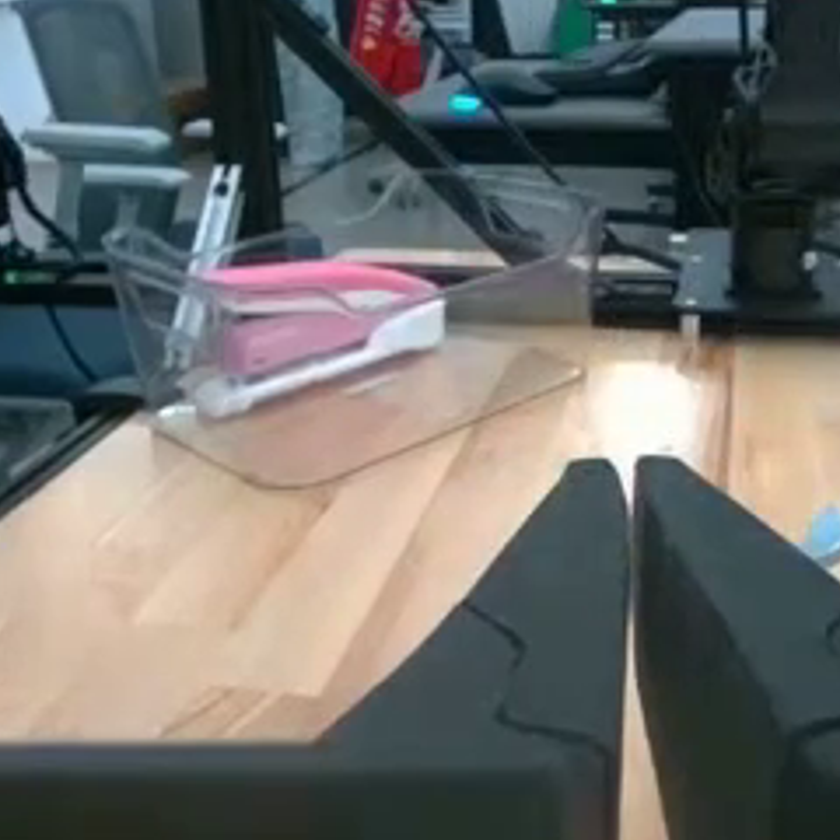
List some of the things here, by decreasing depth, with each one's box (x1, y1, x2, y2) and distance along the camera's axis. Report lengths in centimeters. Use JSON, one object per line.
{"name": "clear plastic bin", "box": [105, 172, 602, 486], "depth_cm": 66.6}
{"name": "pink and white object", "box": [189, 262, 444, 416], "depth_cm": 64.6}

